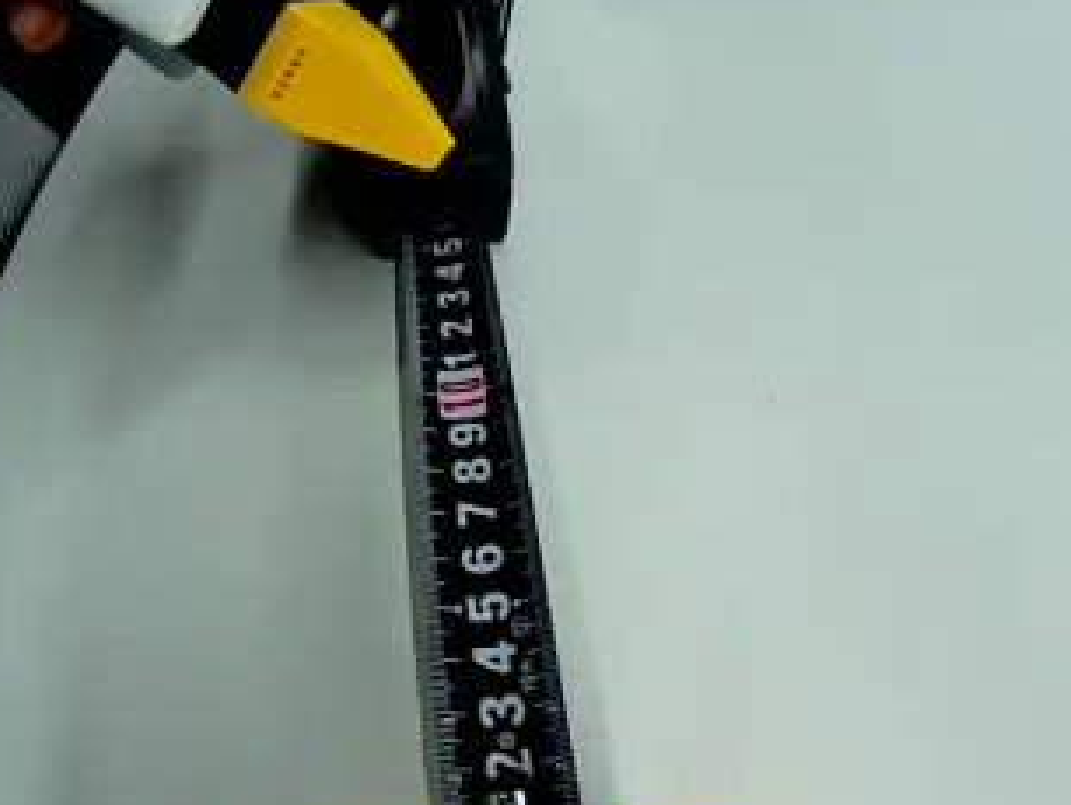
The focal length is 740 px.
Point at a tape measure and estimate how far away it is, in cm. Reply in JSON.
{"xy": [498, 740], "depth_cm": 12.5}
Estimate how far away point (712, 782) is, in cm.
13.0
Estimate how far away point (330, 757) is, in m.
0.138
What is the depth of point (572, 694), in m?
0.141
